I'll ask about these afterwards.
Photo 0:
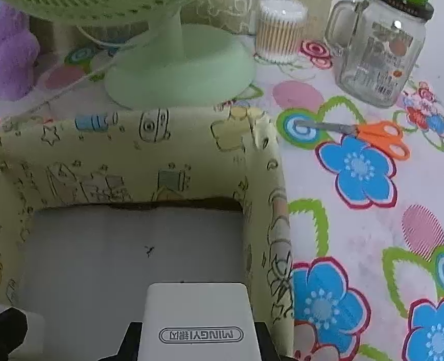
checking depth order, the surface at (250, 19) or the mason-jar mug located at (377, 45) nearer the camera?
the mason-jar mug located at (377, 45)

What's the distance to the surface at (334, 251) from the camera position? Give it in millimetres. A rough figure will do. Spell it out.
two hundred thirty millimetres

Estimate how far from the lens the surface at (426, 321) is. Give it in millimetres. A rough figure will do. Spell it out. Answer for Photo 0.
one hundred ninety-six millimetres

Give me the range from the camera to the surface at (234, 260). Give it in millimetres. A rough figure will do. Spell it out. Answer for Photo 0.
two hundred sixteen millimetres

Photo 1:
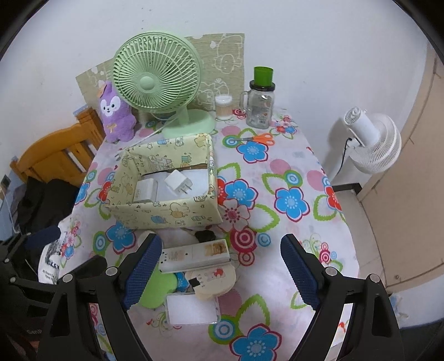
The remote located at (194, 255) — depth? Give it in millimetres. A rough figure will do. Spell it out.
two hundred sixty-five millimetres

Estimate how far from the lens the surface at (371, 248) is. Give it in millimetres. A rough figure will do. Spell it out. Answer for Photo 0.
two hundred thirty-three millimetres

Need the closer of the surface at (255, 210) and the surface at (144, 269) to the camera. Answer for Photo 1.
the surface at (144, 269)

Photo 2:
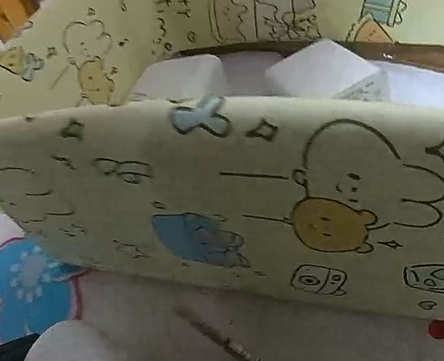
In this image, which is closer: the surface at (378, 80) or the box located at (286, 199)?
the box located at (286, 199)

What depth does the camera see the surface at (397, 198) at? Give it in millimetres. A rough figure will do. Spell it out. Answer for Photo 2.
seventy-four millimetres

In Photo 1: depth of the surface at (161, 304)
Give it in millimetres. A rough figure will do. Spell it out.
two hundred thirty-eight millimetres

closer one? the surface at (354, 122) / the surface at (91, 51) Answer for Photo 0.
the surface at (354, 122)

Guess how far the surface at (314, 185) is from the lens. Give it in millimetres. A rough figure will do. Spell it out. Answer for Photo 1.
three hundred sixty-one millimetres

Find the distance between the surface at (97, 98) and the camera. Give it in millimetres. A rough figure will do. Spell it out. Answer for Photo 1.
four hundred forty-one millimetres

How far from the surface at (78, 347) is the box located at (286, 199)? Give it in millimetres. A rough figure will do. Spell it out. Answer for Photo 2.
ninety-five millimetres

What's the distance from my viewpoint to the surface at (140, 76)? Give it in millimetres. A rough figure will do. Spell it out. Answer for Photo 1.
two hundred sixty-four millimetres

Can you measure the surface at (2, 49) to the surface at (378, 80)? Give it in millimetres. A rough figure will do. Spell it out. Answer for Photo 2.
one hundred fifty-five millimetres

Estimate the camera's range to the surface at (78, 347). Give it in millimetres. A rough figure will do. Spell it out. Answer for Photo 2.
one hundred thirty millimetres

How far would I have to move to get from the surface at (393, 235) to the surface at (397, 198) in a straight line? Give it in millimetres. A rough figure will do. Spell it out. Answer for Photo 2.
fifteen millimetres

